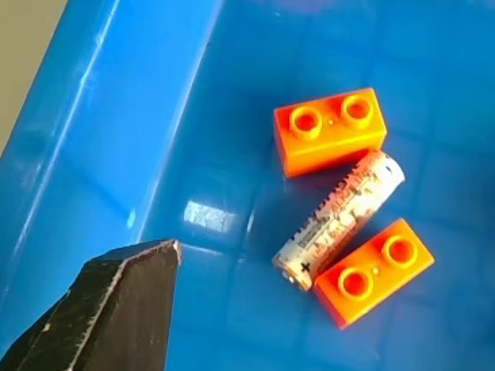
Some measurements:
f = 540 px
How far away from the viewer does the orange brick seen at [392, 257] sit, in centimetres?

14.3 centimetres

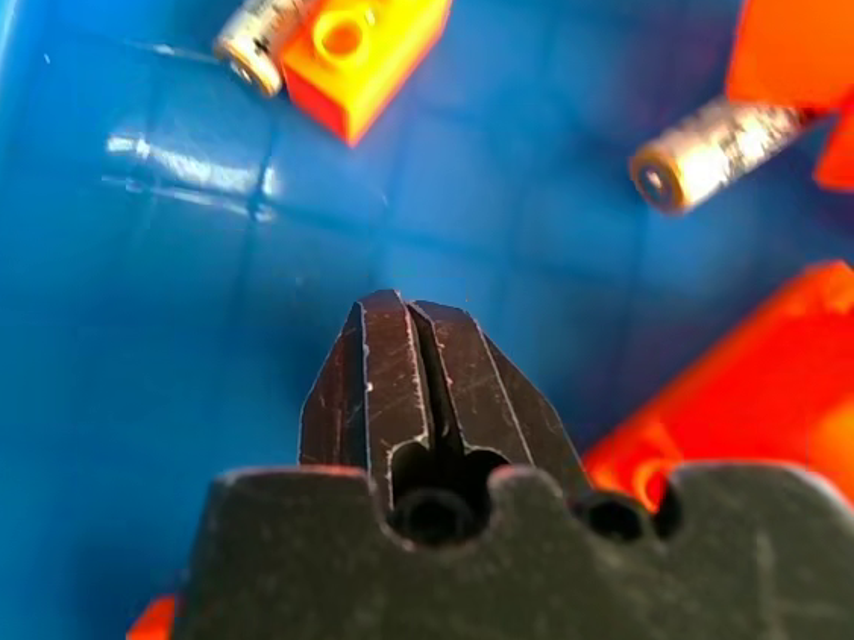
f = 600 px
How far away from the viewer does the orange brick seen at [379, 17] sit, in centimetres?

10.9 centimetres

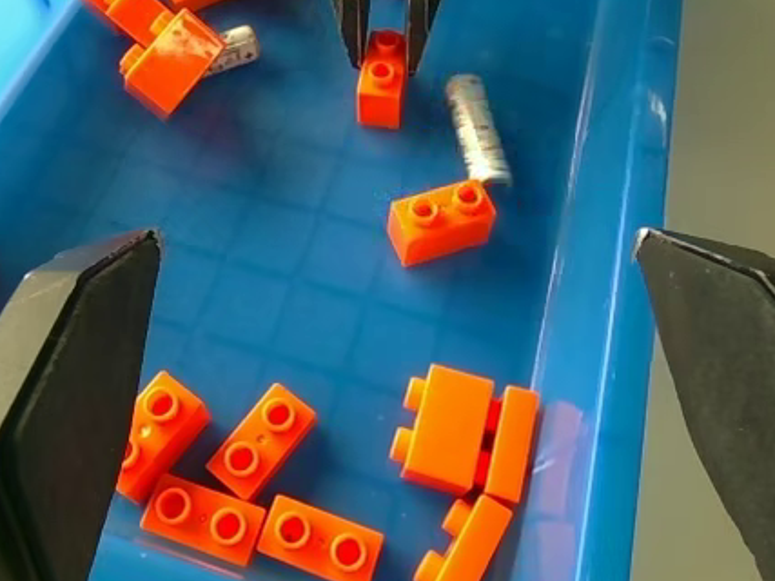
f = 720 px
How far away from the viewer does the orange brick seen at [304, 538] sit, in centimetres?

17.2 centimetres

